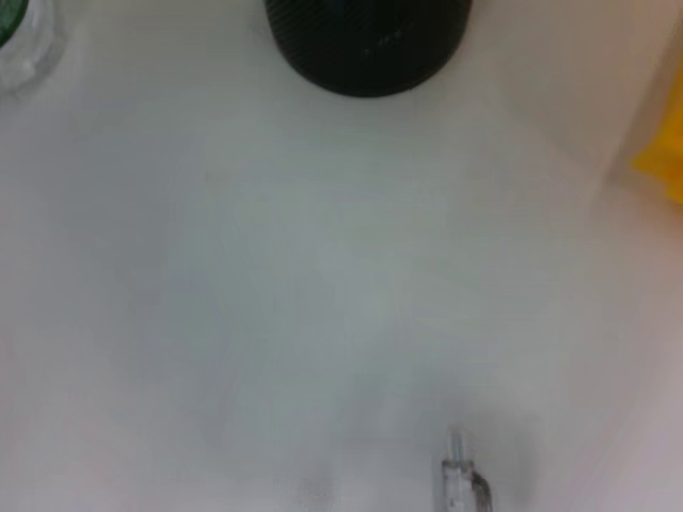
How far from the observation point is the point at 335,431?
0.227 metres

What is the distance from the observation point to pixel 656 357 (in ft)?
0.748

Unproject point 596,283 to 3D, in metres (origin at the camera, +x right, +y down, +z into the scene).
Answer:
(0.089, 0.009, 0.234)

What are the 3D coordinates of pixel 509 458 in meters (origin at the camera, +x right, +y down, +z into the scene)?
(0.055, 0.069, 0.223)

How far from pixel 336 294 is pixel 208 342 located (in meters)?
0.049

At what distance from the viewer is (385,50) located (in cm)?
22.0

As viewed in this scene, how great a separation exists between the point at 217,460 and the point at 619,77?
20.5 centimetres

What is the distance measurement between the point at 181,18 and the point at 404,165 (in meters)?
0.108

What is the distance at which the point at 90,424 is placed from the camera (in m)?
0.229

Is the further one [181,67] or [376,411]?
[181,67]

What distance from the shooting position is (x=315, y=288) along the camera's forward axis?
0.777 feet

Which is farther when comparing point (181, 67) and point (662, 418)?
point (181, 67)

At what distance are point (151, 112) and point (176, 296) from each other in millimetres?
73

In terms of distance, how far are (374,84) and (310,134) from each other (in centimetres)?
3.1

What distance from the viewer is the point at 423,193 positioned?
0.796 feet

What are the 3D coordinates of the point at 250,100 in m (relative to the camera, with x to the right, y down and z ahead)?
(-0.038, -0.061, 0.252)

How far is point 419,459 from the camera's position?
0.224 m

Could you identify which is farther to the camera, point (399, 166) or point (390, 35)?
point (399, 166)

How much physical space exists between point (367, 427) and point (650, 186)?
136 millimetres

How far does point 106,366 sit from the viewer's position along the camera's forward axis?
0.234m

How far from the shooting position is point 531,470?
0.222 m
